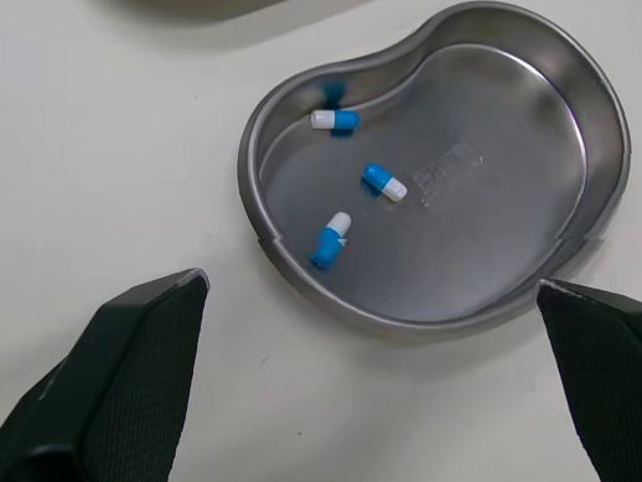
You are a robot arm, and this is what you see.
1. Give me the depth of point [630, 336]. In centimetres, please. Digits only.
6.9
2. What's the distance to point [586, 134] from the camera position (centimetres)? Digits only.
21.6
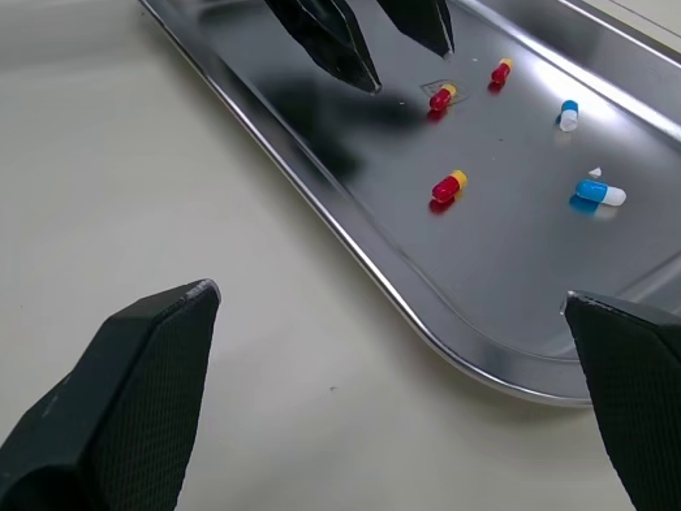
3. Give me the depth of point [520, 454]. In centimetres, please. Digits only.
13.4
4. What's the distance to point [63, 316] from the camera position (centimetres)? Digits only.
15.5
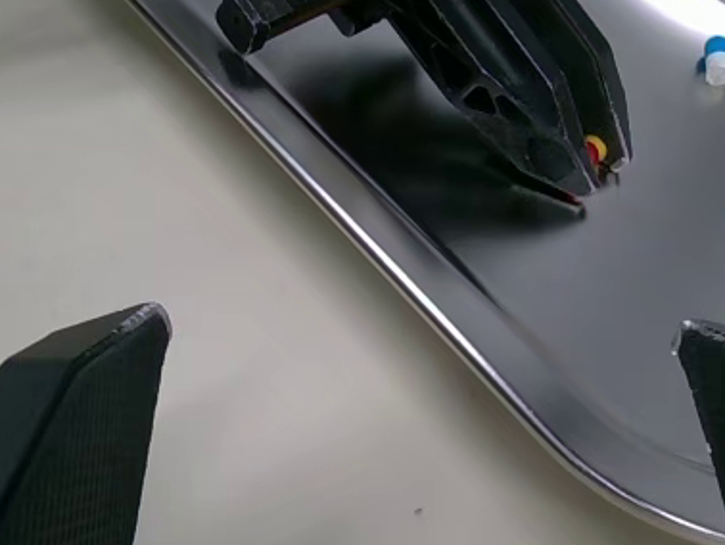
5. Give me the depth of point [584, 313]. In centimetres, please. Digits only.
17.0
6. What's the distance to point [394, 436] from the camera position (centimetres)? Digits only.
14.6
